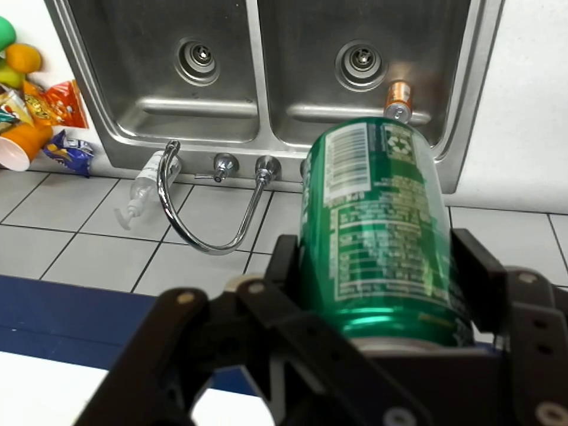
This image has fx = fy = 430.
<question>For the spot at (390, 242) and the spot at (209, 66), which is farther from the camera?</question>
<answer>spot at (209, 66)</answer>
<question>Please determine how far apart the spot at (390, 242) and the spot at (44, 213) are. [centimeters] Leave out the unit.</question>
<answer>106.0</answer>
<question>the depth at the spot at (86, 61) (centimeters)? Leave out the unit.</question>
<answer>92.4</answer>
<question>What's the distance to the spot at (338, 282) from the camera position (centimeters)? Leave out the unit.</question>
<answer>12.7</answer>
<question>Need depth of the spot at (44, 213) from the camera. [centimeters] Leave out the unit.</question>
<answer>101.4</answer>
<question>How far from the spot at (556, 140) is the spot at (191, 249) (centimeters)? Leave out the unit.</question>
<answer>73.6</answer>
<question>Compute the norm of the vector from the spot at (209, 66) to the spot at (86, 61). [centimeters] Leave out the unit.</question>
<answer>25.7</answer>
